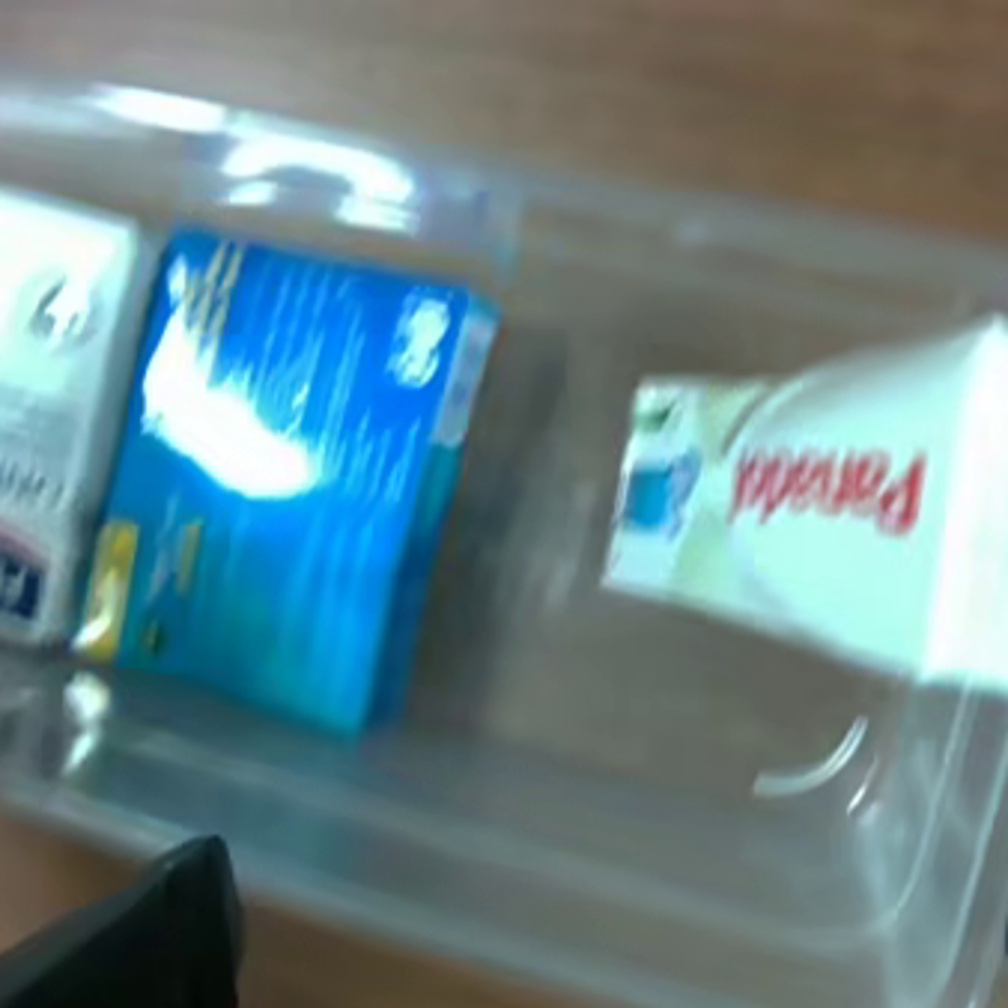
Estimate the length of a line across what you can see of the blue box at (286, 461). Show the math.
True size ≈ 10.8 cm
Edges: (229, 693), (336, 262)
Apparent size = √((336 − 229)² + (693 − 262)²) = 444 px
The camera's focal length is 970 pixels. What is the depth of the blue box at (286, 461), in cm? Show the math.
Distance from the camera = focal length × true size / apparent size = 970 × 10.8 / 444 = 23.6 cm
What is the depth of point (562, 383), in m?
0.261
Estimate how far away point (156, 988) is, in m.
0.078
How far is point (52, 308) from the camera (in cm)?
23.1
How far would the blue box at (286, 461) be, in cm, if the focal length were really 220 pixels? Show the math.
Distance from the camera = focal length × true size / apparent size = 220 × 10.8 / 444 = 5.4 cm
